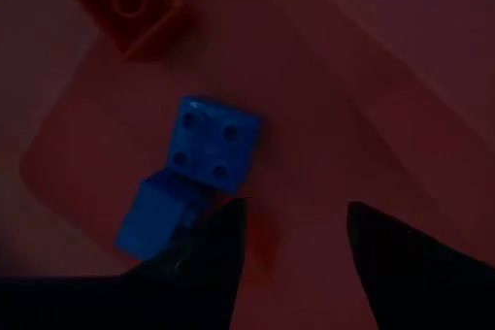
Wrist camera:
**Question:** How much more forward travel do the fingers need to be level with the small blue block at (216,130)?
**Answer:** 2.3 centimeters.

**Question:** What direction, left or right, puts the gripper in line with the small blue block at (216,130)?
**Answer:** Left.

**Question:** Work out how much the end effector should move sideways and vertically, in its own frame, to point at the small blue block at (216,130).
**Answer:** Left by 3.2 centimeters and up by 2.2 centimeters.

